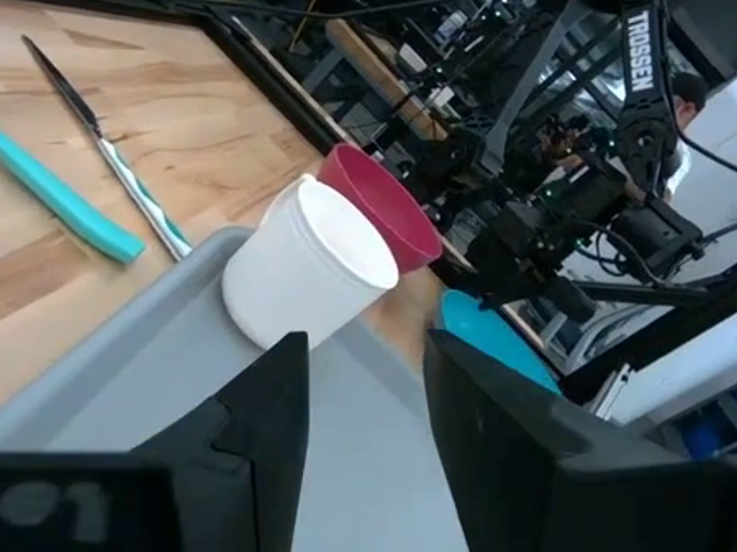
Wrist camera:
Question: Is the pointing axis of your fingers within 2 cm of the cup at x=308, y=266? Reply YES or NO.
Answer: NO.

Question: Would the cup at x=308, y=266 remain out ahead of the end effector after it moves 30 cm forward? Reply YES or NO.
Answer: NO.

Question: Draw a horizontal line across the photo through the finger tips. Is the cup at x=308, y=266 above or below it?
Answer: Above.

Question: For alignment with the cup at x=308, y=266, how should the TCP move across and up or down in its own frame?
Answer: Left 2.0 cm / down 4.9 cm.

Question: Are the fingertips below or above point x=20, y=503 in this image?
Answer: Above.

